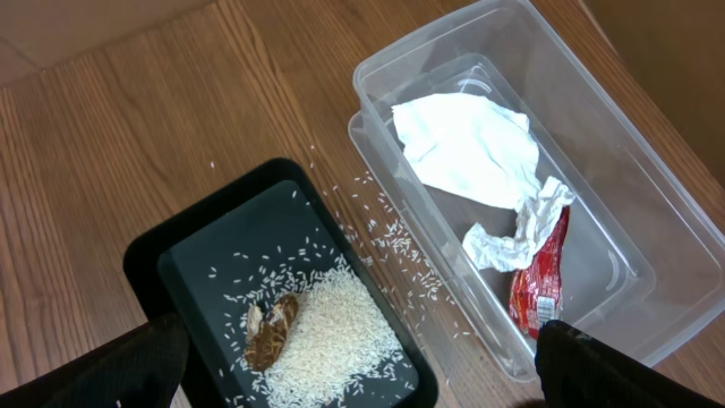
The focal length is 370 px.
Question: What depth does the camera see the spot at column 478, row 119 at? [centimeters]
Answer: 40.0 cm

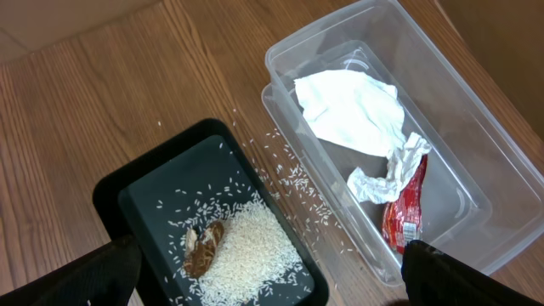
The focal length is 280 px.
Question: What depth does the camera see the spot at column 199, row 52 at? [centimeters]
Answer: 43.3 cm

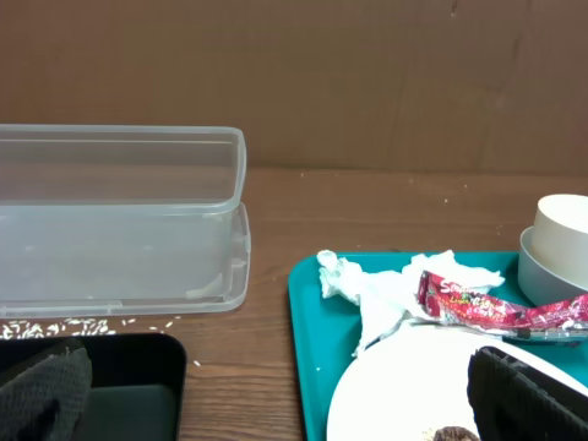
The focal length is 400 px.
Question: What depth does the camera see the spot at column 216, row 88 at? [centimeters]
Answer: 55.7 cm

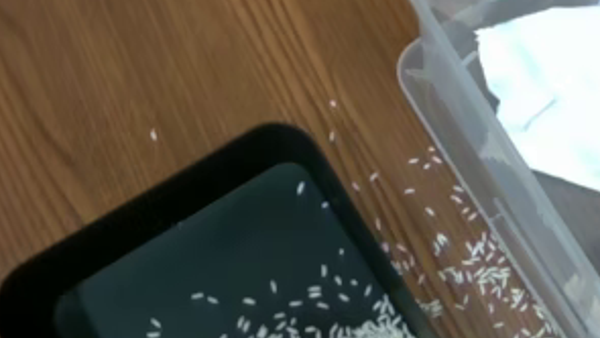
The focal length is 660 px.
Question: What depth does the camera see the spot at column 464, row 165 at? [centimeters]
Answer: 39.0 cm

